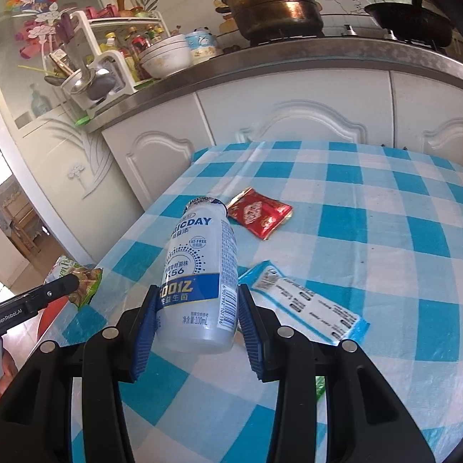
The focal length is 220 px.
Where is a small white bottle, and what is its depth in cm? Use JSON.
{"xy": [196, 319], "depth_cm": 8.7}
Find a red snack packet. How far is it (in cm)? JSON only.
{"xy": [256, 211], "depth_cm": 24.2}
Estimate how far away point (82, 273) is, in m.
0.214
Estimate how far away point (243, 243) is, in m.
0.233
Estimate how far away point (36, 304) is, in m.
0.144
